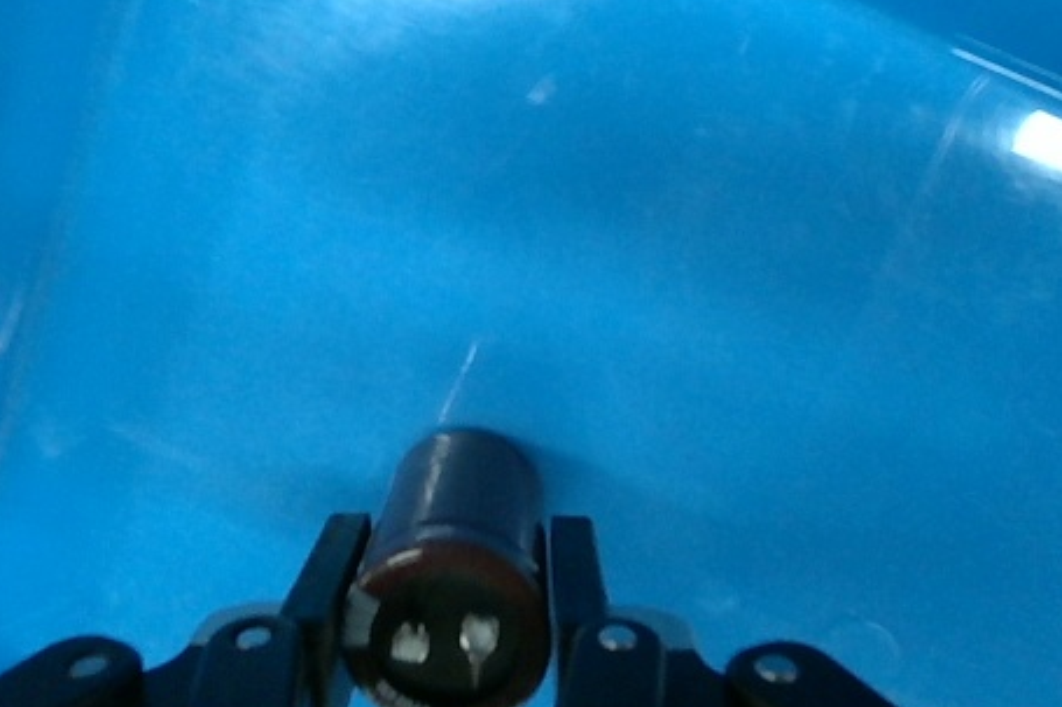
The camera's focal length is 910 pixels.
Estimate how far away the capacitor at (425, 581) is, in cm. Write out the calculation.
Real span ≈ 2.7 cm
Edge pixels: (355, 581), (542, 581)
Span in the image = 542 - 355 = 187 px
Depth = focal length × real span / span in the image = 910 × 2.7 / 187 = 13.1 cm
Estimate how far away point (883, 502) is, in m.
0.169
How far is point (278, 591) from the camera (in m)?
0.185
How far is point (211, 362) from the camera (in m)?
0.172
